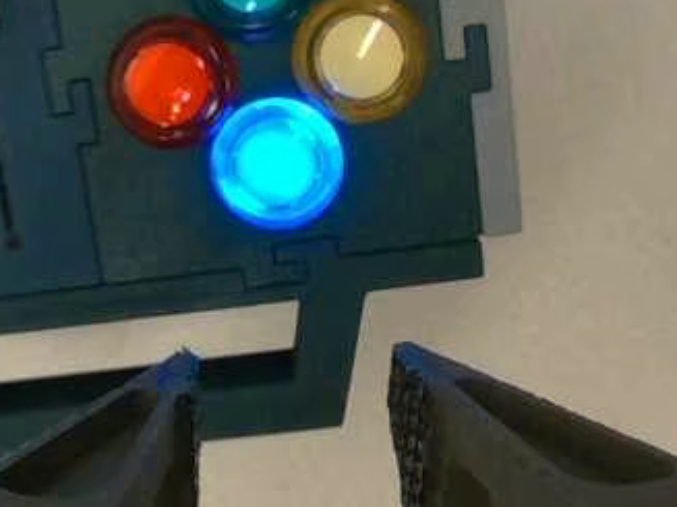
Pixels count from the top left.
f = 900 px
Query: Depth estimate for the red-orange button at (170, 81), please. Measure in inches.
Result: 9 inches
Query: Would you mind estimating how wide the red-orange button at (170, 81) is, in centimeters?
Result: 3 centimeters
